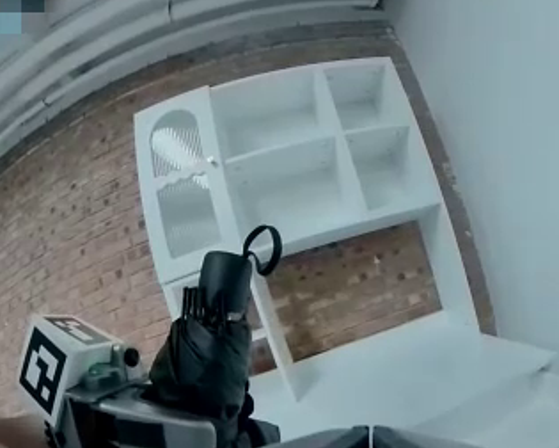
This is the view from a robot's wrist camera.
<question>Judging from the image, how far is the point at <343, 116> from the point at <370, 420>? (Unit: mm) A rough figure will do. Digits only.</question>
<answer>1242</answer>
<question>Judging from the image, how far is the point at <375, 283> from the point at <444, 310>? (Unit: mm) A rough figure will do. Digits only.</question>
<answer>336</answer>
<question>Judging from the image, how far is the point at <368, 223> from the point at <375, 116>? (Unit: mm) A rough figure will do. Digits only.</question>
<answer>624</answer>
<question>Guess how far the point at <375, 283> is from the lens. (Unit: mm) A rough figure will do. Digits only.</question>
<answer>1116</answer>
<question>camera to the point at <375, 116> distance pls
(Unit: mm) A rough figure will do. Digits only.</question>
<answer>1239</answer>
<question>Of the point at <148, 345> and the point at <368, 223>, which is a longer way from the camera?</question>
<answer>point at <148, 345></answer>
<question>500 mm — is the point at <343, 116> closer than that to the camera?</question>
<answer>no</answer>
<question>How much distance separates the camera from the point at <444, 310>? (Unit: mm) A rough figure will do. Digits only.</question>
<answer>955</answer>
